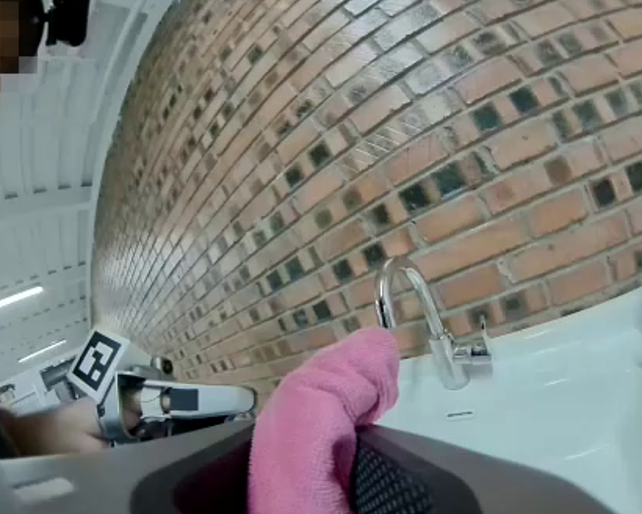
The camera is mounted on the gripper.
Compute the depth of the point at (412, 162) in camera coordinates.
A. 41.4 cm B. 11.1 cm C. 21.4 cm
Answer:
A. 41.4 cm
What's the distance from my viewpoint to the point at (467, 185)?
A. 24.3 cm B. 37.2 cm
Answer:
B. 37.2 cm
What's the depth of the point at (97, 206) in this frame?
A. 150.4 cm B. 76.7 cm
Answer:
A. 150.4 cm
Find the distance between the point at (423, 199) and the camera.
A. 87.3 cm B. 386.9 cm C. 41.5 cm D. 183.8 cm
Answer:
C. 41.5 cm
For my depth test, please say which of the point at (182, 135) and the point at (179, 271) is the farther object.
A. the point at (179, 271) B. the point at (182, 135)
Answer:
A. the point at (179, 271)
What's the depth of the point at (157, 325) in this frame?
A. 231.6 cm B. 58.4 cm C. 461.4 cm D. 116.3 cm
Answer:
D. 116.3 cm
